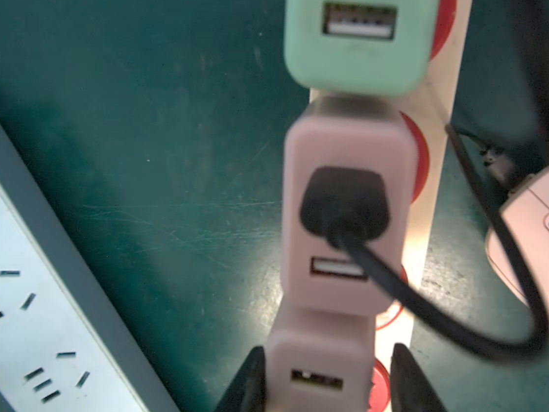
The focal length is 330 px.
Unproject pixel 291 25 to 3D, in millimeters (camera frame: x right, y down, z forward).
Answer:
(3, -31, 59)

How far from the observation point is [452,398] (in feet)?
0.540

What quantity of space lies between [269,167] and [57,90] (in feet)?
0.334

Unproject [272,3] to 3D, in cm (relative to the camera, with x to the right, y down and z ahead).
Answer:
(0.0, -7.4, 12.6)

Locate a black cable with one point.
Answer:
[494, 162]

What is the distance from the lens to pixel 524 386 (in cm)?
15.3

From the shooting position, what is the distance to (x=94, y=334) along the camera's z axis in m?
0.167

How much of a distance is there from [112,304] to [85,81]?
108 millimetres

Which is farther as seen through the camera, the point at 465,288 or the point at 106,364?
the point at 106,364

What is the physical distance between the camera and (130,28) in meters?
0.144

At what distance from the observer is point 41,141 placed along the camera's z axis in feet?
0.567

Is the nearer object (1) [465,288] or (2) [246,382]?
(2) [246,382]

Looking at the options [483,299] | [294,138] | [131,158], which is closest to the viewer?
[294,138]

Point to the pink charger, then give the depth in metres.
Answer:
(318, 396), 0.076 metres

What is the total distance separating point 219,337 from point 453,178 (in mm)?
141

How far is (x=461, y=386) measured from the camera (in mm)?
161

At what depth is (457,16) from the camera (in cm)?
9.1

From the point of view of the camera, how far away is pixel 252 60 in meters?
0.135

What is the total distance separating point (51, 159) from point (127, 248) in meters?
0.053
